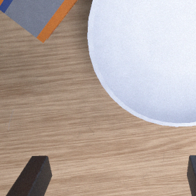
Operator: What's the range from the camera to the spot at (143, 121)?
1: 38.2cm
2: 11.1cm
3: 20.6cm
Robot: 3
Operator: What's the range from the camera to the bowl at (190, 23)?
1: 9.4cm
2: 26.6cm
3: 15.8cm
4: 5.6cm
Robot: 3
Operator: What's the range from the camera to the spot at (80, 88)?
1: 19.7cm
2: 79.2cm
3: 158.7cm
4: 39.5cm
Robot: 1
